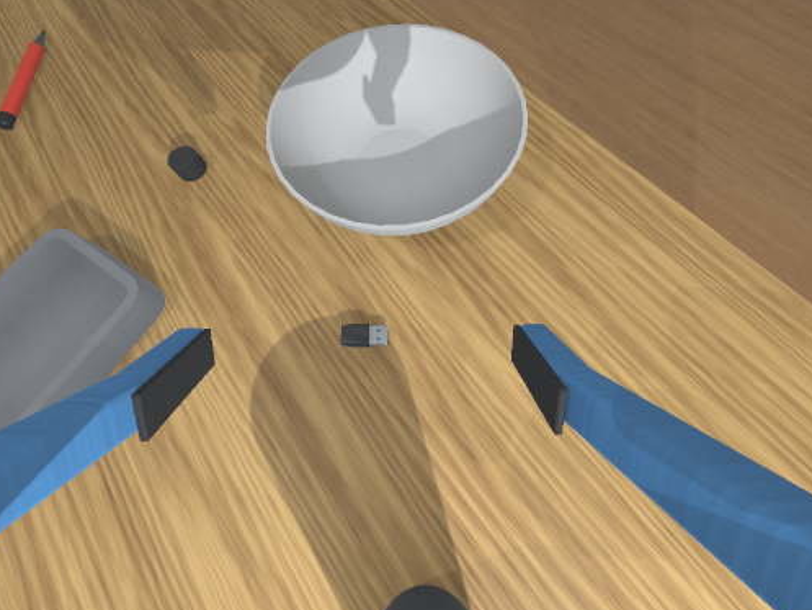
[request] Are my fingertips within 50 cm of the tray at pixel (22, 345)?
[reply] Yes
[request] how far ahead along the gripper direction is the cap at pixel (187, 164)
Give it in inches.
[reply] 7.8 in
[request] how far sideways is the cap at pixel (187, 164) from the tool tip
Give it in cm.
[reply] 15.2 cm left
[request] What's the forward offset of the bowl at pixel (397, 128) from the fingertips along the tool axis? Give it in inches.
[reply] 8.6 in
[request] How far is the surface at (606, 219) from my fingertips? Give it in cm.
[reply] 22.8 cm
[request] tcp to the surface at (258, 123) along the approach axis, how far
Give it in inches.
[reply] 9.5 in
